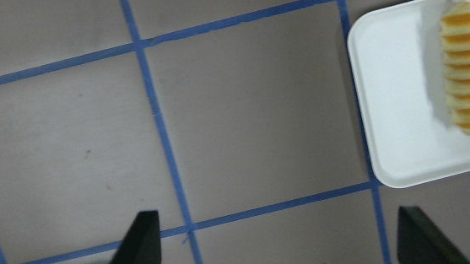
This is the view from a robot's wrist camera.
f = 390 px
Operator: Suppose you stand behind the camera facing the same way. Which shoulder, right or left, is the white tray @ (415,143) closer to?
Robot: right
Operator: Suppose the right side of the image were blacked out. Would the part of the white tray @ (415,143) be hidden?
Robot: yes
